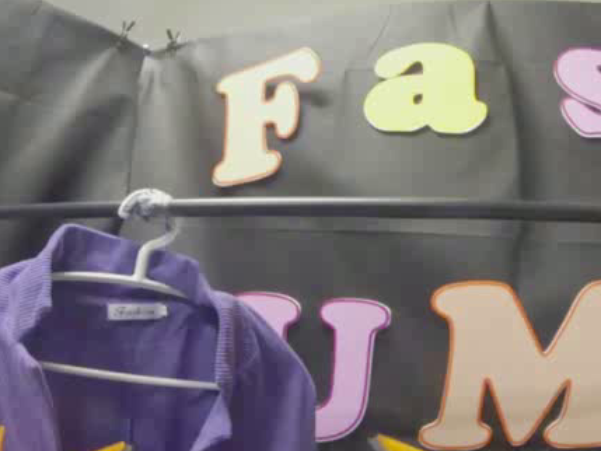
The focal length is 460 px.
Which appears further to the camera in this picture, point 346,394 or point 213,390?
point 346,394

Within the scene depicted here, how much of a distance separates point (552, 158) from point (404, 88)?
12.88 inches

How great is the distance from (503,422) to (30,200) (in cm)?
98.0

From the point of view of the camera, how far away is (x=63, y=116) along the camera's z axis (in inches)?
35.39

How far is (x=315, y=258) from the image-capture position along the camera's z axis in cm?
80.0

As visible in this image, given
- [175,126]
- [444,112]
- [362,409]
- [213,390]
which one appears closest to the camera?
[213,390]

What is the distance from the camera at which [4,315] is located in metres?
0.253

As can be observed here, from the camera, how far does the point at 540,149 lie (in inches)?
27.52

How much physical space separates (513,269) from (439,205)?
387 millimetres

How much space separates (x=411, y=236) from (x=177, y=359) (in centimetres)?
48.8

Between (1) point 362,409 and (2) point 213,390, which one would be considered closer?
(2) point 213,390

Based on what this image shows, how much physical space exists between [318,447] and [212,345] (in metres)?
0.434

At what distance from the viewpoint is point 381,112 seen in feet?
2.767

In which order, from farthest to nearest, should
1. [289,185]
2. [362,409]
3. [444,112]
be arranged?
1. [289,185]
2. [444,112]
3. [362,409]

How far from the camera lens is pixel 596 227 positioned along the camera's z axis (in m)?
0.609

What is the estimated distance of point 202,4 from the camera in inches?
47.43

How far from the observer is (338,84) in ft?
2.985

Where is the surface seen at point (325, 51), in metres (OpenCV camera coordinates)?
(0.067, -0.455, 0.958)

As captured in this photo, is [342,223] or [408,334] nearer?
[408,334]

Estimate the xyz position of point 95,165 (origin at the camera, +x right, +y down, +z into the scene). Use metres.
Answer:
(-0.475, -0.167, 0.964)

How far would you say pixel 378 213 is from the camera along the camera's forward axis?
36.3 cm

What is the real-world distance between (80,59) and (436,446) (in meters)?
1.229

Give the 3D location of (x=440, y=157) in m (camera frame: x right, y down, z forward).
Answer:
(0.252, -0.140, 0.765)
